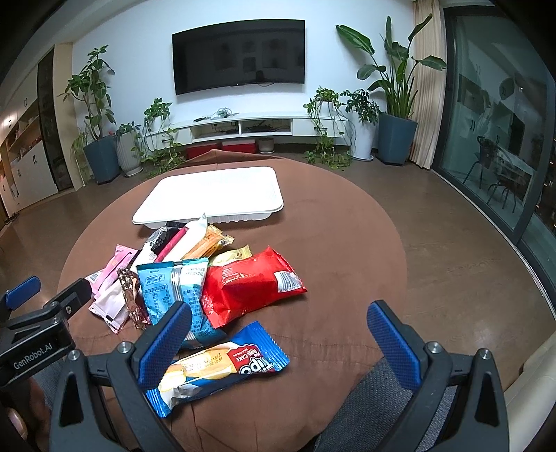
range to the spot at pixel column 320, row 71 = 163 cm.
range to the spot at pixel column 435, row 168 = 200 cm.
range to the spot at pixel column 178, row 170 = 57 cm.
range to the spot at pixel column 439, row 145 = 183 cm.
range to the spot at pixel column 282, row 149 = 207 cm.
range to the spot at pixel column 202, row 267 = 18 cm.
